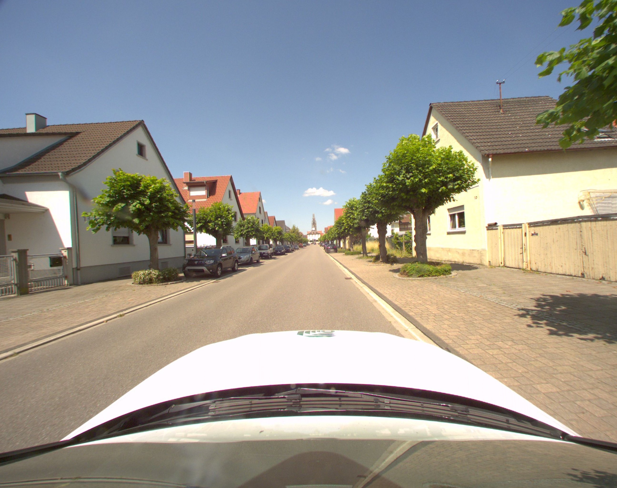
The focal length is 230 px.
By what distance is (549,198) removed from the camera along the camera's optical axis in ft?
33.2

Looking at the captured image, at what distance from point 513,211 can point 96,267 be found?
19.5 m

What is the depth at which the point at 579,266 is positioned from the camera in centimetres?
667

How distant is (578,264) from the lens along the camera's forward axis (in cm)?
668

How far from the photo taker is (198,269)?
11.2 m

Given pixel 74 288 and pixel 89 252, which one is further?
pixel 89 252

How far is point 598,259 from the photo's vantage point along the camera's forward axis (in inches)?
244

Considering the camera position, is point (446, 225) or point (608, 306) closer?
point (608, 306)

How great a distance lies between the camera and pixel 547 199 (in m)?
10.1

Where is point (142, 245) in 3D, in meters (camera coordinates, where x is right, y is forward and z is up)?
(-10.49, 14.25, -0.17)

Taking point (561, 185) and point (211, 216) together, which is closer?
point (561, 185)

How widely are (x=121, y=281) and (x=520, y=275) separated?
1677cm

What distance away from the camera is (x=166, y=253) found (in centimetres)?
1646

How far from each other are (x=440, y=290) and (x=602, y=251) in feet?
13.9

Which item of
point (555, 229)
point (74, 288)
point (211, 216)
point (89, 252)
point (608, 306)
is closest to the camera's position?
point (608, 306)

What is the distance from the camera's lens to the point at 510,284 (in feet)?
20.9

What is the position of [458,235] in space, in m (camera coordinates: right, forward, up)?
(7.63, 12.08, 0.36)

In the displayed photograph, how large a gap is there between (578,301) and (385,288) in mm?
4073

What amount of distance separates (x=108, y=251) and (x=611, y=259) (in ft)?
62.8

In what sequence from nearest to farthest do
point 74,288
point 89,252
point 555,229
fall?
point 555,229 < point 74,288 < point 89,252

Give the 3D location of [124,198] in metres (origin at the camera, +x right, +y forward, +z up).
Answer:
(-7.63, 9.37, 1.75)

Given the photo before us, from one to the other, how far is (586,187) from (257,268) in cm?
1783

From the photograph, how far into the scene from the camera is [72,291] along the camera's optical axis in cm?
910
